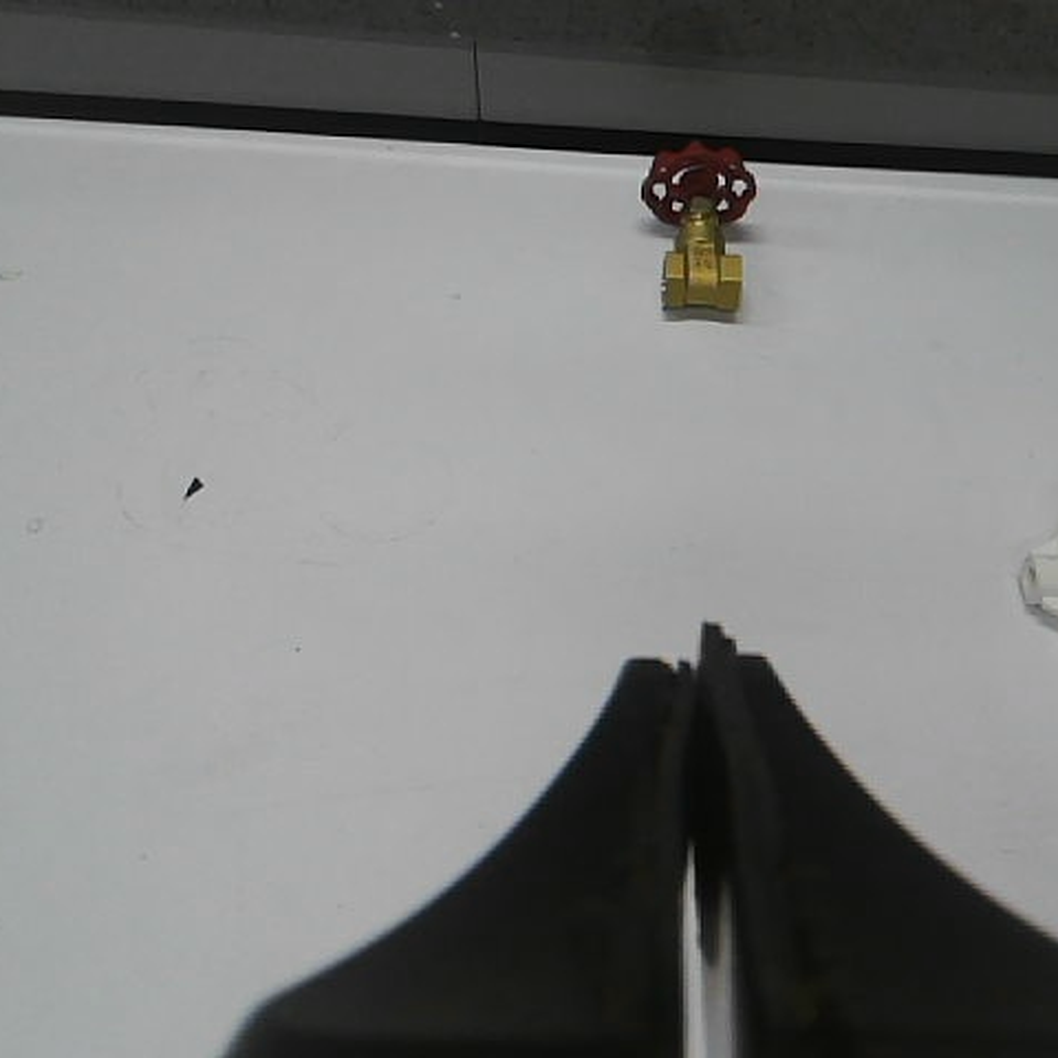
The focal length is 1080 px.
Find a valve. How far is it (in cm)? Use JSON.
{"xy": [697, 188], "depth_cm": 49.5}
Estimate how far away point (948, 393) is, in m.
0.462
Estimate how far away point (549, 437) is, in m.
0.426
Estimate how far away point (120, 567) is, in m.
0.370
